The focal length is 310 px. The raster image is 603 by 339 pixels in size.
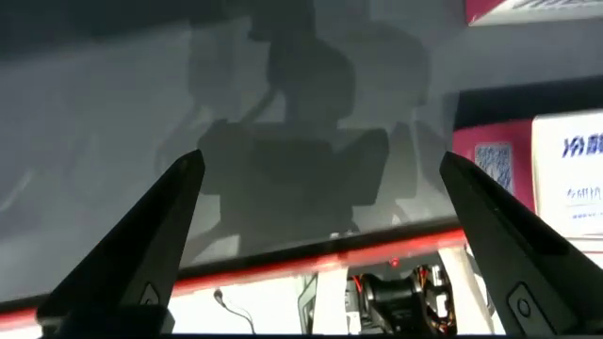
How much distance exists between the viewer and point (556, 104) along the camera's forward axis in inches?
6.89

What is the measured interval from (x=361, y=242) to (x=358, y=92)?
3.32 inches

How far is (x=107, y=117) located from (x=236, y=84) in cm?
7.4

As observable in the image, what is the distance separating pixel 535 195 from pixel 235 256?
5.70 inches

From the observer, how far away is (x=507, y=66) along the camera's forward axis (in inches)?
6.86

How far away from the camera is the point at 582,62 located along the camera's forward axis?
0.174m

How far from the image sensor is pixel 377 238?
17.6cm

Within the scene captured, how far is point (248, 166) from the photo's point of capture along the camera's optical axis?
0.571ft

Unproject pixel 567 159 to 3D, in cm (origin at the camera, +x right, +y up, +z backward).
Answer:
(10.1, 0.6, -11.8)

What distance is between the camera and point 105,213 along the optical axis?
0.174 metres

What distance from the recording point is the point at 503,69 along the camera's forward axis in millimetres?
174

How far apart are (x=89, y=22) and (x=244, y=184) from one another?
0.411 feet

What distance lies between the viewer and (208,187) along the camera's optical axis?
0.571ft

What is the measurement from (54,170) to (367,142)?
0.584ft

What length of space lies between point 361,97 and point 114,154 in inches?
5.61

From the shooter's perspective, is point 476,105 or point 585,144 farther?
point 476,105

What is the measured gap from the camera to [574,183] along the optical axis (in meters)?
0.119

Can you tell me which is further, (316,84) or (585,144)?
(316,84)

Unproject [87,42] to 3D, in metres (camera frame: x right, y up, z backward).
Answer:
(-0.121, 0.073, -0.171)

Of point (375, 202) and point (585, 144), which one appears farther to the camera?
point (375, 202)

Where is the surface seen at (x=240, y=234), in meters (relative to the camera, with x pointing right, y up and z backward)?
(-0.035, -0.034, -0.174)
